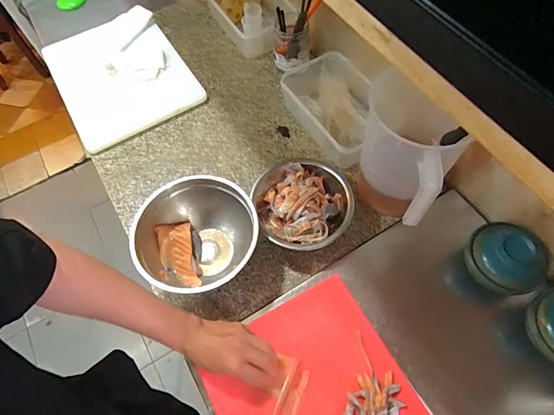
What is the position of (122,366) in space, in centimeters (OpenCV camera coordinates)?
(-24.8, 25.6, 58.2)

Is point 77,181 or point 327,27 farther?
point 77,181

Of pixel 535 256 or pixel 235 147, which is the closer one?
pixel 535 256

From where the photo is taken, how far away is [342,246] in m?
0.70

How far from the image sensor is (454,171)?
699 mm

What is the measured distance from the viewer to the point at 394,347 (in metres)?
0.61

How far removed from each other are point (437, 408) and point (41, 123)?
2.56 m

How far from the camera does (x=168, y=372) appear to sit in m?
1.43

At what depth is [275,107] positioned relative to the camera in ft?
2.85

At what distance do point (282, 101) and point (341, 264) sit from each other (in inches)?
16.77

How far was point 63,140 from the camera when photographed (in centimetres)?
211.9

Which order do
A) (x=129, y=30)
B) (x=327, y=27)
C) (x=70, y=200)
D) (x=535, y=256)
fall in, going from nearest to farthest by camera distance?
(x=535, y=256)
(x=327, y=27)
(x=129, y=30)
(x=70, y=200)

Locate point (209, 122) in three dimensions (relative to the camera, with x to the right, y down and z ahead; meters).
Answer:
(-0.160, -0.204, 0.869)

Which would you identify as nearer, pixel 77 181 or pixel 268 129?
pixel 268 129

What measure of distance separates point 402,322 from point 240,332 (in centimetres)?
28.4

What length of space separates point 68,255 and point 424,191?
1.595 feet

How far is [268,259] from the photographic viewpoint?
0.69m

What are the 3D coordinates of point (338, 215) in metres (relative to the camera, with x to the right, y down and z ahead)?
(0.118, 0.015, 0.700)

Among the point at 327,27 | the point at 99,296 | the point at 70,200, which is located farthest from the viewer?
the point at 70,200

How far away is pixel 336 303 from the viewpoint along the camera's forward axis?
621 mm

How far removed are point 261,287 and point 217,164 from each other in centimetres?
29.9

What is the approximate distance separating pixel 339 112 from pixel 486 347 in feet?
1.83

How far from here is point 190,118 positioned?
87.2cm
